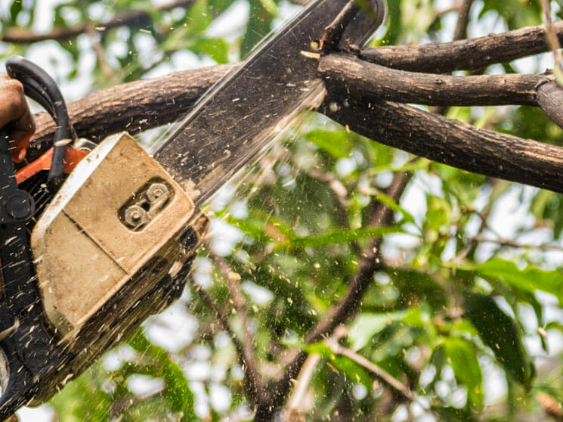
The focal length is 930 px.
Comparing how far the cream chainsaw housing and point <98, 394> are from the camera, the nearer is the cream chainsaw housing.
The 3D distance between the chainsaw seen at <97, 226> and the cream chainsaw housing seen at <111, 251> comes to 3 cm.
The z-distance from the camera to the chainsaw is 99 cm.
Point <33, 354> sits 102 cm from the camera.
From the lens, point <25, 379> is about 102 cm away.
